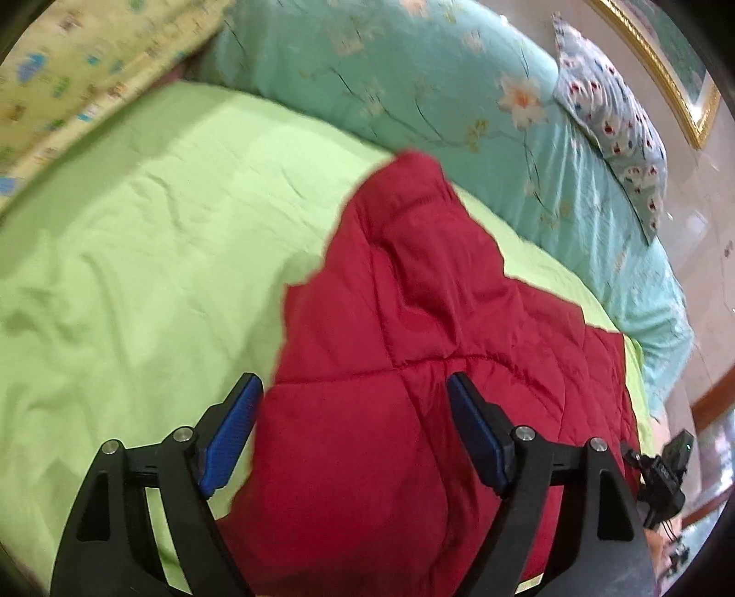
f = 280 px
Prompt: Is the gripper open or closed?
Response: Open.

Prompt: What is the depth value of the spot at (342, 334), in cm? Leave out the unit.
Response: 13.1

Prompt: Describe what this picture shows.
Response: A crumpled red cloth lies on a light green sheet, with two black gripper fingers in front of it and teal floral fabric and a patterned pillow behind.

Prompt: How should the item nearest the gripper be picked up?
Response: Pinch a fold and lift gently.

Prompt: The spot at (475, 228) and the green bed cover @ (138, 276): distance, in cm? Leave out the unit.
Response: 25.7

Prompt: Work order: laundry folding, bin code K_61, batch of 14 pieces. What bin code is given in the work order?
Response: The bin code is K_61.

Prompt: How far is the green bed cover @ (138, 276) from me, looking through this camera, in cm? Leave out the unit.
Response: 17.7

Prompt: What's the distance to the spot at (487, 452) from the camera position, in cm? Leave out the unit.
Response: 7.0

